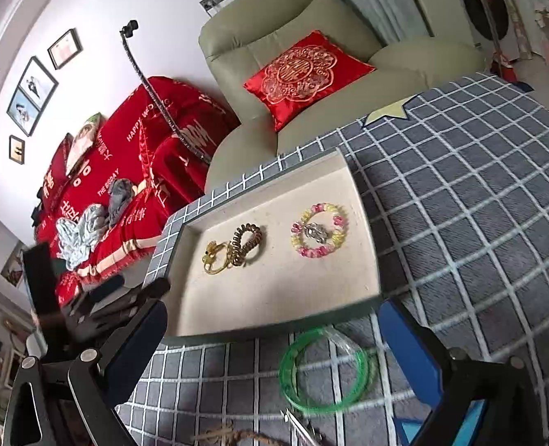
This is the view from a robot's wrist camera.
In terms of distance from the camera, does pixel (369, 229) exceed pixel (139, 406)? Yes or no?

No.

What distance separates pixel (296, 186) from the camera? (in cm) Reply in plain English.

It's about 35.0 cm away.

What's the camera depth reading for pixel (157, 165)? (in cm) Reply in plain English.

Pixel (157, 165) sits about 86.6 cm away.

